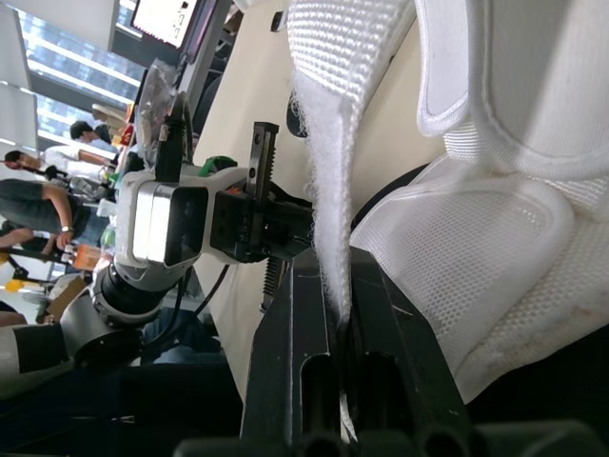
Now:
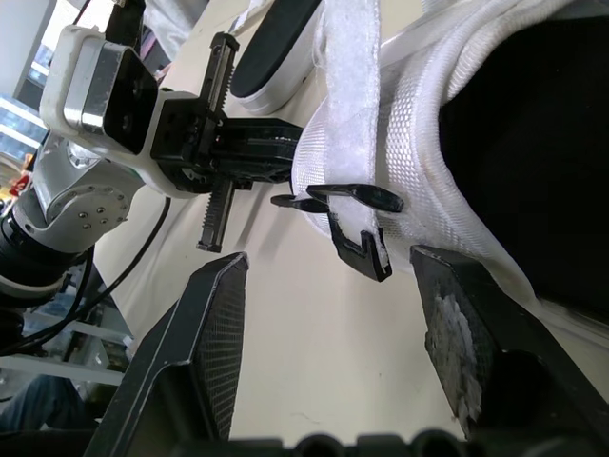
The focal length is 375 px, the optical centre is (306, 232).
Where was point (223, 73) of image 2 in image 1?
[265, 160]
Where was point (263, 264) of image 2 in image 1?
hidden
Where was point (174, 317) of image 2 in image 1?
on the gripper
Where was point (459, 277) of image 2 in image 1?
on the gripper
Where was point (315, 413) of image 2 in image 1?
out of view
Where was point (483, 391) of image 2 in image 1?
on the gripper
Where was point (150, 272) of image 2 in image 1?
[228, 289]
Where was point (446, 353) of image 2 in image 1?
on the gripper
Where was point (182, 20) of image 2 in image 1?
out of view
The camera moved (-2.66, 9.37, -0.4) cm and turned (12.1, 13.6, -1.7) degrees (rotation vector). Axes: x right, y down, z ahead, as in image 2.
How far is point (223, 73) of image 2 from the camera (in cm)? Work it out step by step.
Match in image 1: (265, 160)
Lens distortion: small
With the camera's turn undone = (265, 160) rotated by (-12.1, -13.6, 1.7) degrees = (173, 236)
Disparity in y = 236 - 73 = 163 px
Pixels from centre = 236 - 232 = 4 px
Depth = (focal length × move down - pixels from centre × move ahead) / disparity = (375 × 9.37 - 4 × (-0.4)) / 163 = (3513.75 - (-1.6)) / 163 = 3515.35 / 163 = 21.6 cm
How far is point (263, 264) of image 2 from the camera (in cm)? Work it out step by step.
Match in image 1: hidden, so can't triangulate
Depth ≈ 22.7 cm
